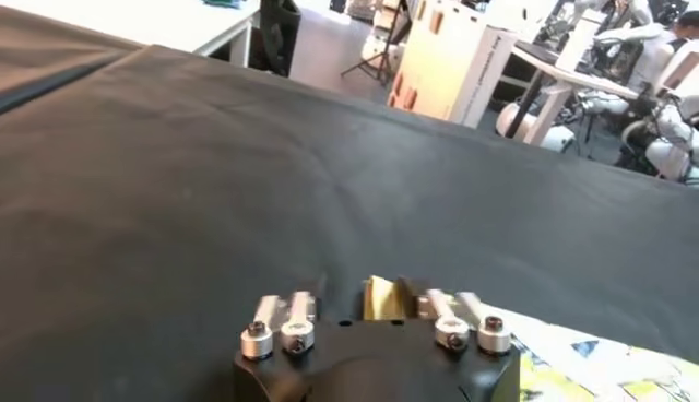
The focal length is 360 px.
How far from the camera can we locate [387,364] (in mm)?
143

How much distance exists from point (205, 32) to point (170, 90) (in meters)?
0.284

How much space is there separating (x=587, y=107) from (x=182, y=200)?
229.2 centimetres

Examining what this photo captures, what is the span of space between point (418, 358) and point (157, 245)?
17.1 cm

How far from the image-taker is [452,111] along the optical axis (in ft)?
3.836

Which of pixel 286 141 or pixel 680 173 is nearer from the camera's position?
pixel 286 141

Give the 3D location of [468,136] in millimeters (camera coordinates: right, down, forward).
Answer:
(170, -94, 513)

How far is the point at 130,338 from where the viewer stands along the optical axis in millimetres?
174

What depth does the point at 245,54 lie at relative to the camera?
1.004 m

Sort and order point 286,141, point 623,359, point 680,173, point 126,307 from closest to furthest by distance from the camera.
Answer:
point 126,307, point 623,359, point 286,141, point 680,173

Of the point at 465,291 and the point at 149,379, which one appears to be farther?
the point at 465,291

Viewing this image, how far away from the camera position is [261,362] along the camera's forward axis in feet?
0.480

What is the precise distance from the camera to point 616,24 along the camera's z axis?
2.455 metres

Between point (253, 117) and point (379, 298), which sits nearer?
point (379, 298)

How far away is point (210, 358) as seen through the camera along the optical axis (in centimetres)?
17.7

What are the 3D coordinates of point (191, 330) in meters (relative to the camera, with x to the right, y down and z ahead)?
(-0.082, 0.067, 0.185)

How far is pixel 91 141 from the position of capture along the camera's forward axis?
28.6 centimetres

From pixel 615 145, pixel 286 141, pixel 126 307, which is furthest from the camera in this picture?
pixel 615 145

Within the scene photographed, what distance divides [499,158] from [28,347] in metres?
0.484

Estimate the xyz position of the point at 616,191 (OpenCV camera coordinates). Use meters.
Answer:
(0.370, -0.014, 0.493)

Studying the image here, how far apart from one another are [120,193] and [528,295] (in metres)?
0.309

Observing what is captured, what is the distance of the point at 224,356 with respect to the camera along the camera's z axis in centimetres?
17.9

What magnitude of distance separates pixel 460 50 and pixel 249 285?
3.778 ft
